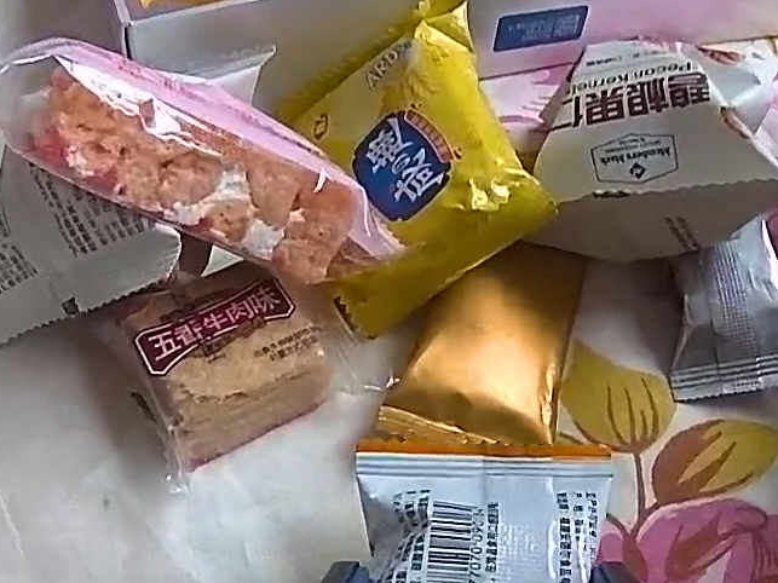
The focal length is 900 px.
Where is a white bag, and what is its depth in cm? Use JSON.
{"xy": [656, 159], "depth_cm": 19.9}
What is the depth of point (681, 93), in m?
0.199
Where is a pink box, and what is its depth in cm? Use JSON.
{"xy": [485, 21], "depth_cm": 25.3}
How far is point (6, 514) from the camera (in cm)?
18.0
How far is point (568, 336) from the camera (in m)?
0.222
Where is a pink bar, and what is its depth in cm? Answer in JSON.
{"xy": [178, 169], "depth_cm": 16.3}
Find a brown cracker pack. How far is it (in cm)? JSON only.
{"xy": [219, 359], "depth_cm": 18.6}
